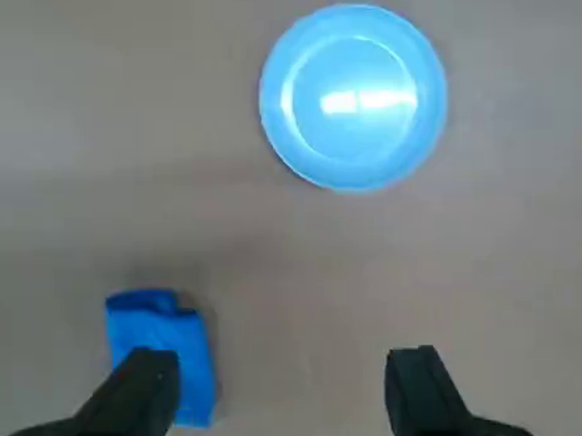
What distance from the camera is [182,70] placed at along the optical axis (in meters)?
0.535

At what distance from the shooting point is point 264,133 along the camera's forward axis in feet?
1.778

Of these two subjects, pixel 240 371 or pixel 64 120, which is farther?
pixel 240 371

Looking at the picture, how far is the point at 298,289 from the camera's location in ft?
1.878

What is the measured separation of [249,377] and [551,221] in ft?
1.320

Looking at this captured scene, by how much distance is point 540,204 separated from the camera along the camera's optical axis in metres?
0.540

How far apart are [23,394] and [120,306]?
0.191 metres

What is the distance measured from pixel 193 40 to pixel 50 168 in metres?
0.218

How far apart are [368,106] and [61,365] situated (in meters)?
0.479

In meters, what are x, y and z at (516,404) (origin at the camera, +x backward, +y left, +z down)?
(-0.585, -0.278, 0.230)

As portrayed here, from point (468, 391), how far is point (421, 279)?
6.19 inches

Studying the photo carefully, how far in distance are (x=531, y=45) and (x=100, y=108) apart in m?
0.481

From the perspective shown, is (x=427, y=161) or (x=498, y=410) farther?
(x=498, y=410)

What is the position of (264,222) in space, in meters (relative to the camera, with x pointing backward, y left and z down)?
(-0.561, 0.029, 0.006)

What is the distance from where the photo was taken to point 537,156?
20.87 inches

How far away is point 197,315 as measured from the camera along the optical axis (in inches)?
22.20

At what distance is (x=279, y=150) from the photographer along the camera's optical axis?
0.523 m

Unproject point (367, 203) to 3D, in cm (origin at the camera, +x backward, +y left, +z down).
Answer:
(-55.0, -8.8, -1.7)

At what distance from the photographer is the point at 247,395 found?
0.600 m

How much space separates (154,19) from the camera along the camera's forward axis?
0.526 meters

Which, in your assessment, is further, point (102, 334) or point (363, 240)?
point (102, 334)
